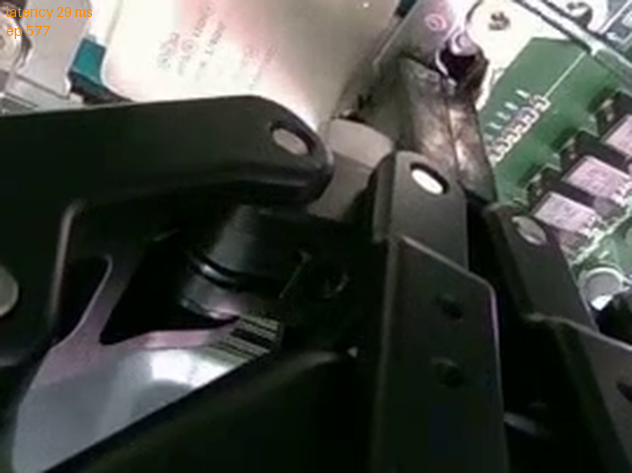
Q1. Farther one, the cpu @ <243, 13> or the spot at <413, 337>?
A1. cpu @ <243, 13>

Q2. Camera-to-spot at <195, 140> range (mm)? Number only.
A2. 104

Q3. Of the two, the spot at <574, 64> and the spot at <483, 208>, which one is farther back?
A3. spot at <574, 64>

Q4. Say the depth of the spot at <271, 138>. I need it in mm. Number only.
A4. 112

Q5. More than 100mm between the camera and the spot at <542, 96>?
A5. yes

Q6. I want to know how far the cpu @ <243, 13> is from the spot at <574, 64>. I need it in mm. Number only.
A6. 58

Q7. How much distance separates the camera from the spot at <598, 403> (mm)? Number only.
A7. 89

